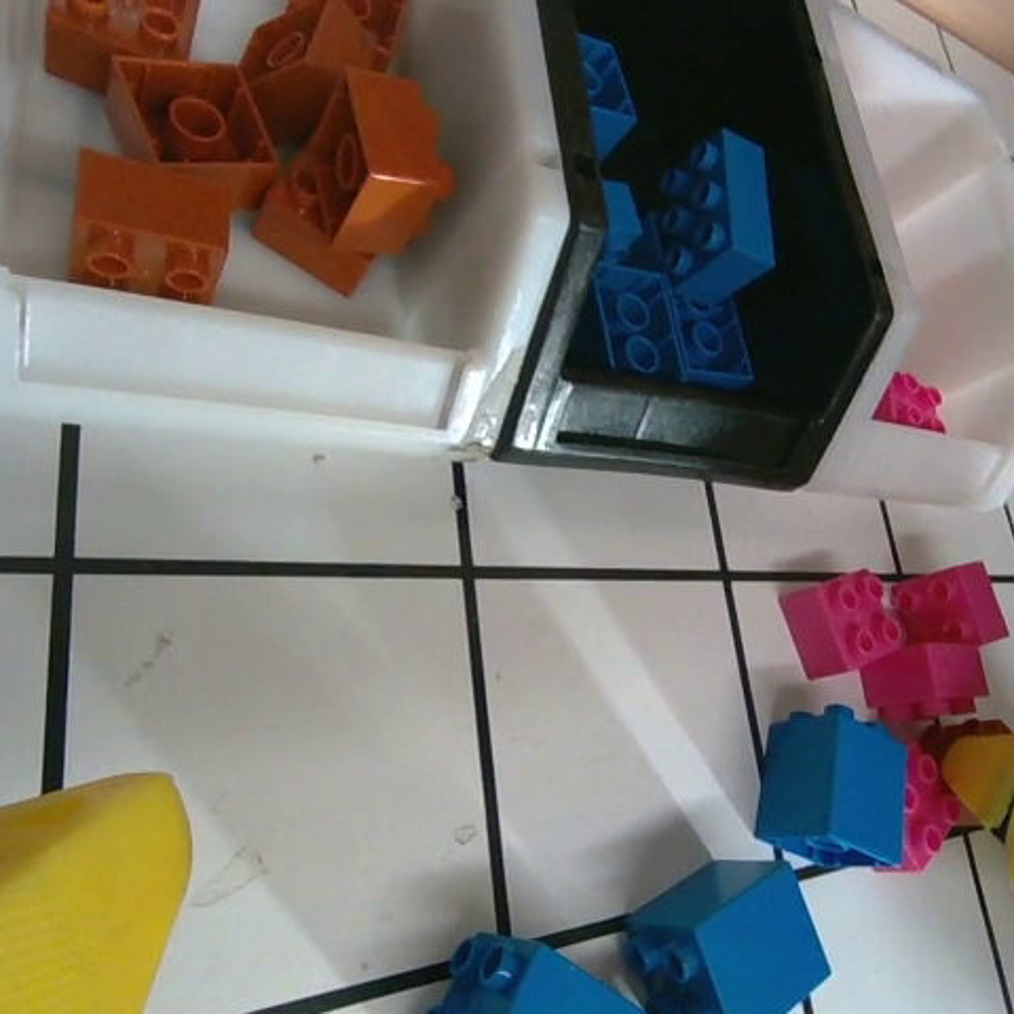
Suppose two grippers wait at opposite side edges of the image. Which one, right or left, has the shorter reach to the blue brick at (717, 233)?
right
Is the pixel column number of the pink brick at (843, 628) lower than that of the image's centre column?
no
A scanner reads this picture one horizontal line at a time, beginning with the bottom line. Which of the blue lego at (725, 945) or the blue brick at (717, 233) does it reach first?
the blue lego
